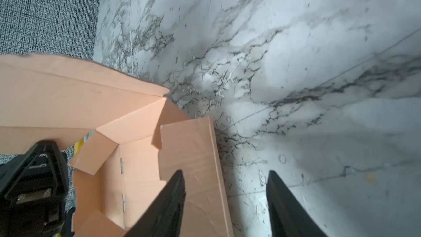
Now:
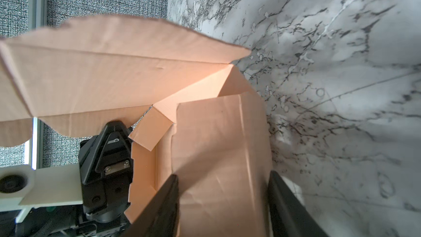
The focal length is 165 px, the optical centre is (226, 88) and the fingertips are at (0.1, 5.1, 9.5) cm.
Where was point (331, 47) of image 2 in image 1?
[233, 88]
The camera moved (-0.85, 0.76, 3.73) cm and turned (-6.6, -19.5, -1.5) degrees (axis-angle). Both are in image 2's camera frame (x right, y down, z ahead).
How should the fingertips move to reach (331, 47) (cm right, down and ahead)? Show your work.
Match in image 1: (233, 88)
Lens distortion: small
With the camera's turn undone = (233, 88) rotated by (6.6, 19.5, 1.5) degrees = (293, 69)
Shift in x = 293 - 331 = -38 px
Pixels from centre = 293 - 226 = 67 px
Depth = (focal length * move right - pixels from centre * move ahead) / shift = (165 * (-0.85) - 67 * 3.73) / (-38) = (-140.25 - 249.91) / (-38) = -390.16 / (-38) = 10.3 cm
Right of the camera ≈ 6.5 cm
Down from the camera ≈ -2.4 cm
From the fingertips = (right, down, depth) - fingertips = (6.5, -2.4, 10.3) - (0.1, 5.1, 9.5) = (6.4, -7.5, 0.8) cm
Between the fingers? no
